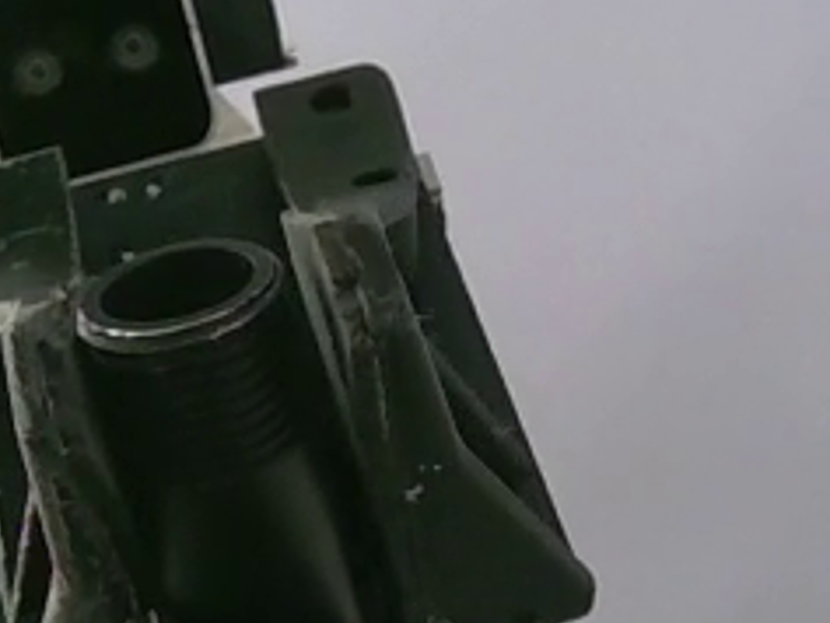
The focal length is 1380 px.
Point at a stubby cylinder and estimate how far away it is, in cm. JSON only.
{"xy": [190, 327], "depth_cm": 11.8}
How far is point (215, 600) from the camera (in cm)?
13.1
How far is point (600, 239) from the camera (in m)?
0.729
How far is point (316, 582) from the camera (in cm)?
13.2
